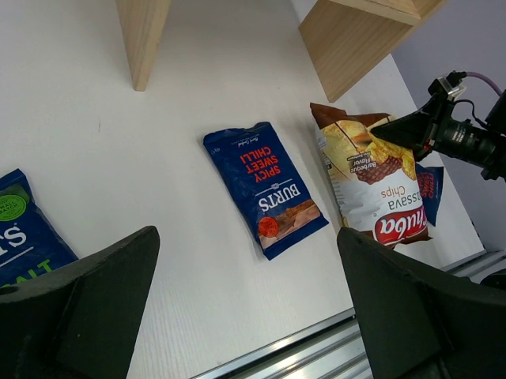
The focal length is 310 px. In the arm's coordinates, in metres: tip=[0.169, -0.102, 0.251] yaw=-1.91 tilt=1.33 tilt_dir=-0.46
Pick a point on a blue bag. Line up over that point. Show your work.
Blue bag: pixel (267, 189)
Where the gripper would land: (151, 288)
Error right in the image ≈ 0.137 m
Error up in the image ≈ 0.144 m
Image right, in the arm's axes = (cos(yaw), sin(yaw)) = (cos(-1.91), sin(-1.91)) = (-0.333, -0.943)
Image up, in the arm's axes = (-sin(yaw), cos(yaw)) = (0.943, -0.333)
Move = error right × image right + error up × image up = 0.137 × (-0.333, -0.943) + 0.144 × (0.943, -0.333) = (0.090, -0.177) m
Goal = tip + move = (0.169, -0.102) + (0.090, -0.177) = (0.259, -0.279) m
Length of the move = √(0.090² + (-0.177)²) = 0.199 m
Lined up to begin with (within 0.02 m)? 0.199 ≥ 0.02, so no
